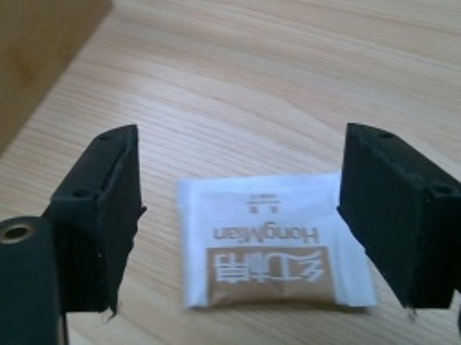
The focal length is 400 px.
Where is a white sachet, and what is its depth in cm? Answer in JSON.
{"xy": [274, 250], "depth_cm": 15.0}
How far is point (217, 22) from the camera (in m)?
0.22
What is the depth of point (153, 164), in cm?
17.7
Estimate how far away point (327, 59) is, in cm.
19.6
